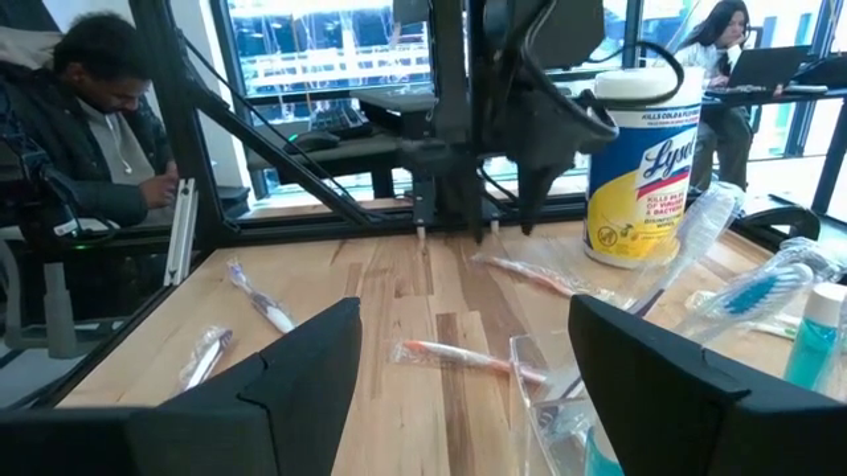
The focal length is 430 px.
Q1. If a ripple spread out evenly in all directions from the camera, which object would it pass first, the toothbrush at pixel <755, 298> or the white cap at pixel <813, 315>?
A1. The toothbrush

Q2. Which side edge of the image is the white cap at pixel <813, 315> close to, right or left?
A2. Right

Q3. Assuming the white cap at pixel <813, 315> and the toothbrush at pixel <755, 298> were identical in real size, which would cover fewer pixels, the white cap at pixel <813, 315> or the toothbrush at pixel <755, 298>?
A3. The white cap

Q4. A vertical line starts at the photo's centre and slides sideways. To cross the toothbrush at pixel <755, 298> before reaching a side edge, which way should it slide, right or left?
A4. Right

Q5. If this photo were cropped to just its right half, would most of the toothbrush at pixel <755, 298> survive the crop?
A5. Yes

Q6. Sharing only one half of the picture, left or right, which half would mostly leave out the white cap at pixel <813, 315>?
A6. Left

